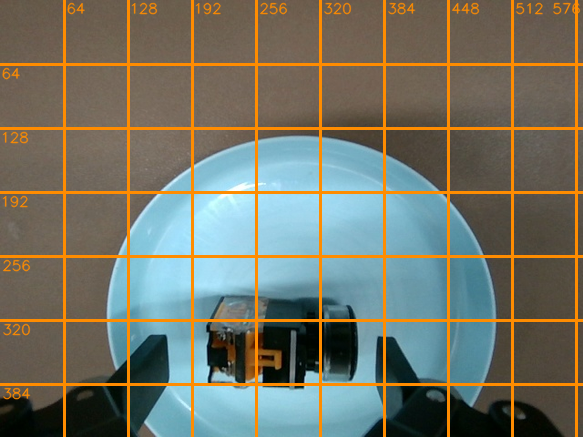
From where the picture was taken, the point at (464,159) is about 17.0 centimetres away.
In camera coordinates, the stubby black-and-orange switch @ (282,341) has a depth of 15.1 centimetres.
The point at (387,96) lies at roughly 16.6 centimetres from the camera.
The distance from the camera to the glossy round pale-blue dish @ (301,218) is 17.0 centimetres.
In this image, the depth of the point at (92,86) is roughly 16.9 centimetres.
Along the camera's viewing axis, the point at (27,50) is 16.7 centimetres out.
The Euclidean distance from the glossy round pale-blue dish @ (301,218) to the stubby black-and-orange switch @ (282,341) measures 5.7 centimetres.
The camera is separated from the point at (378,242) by 17.0 centimetres.
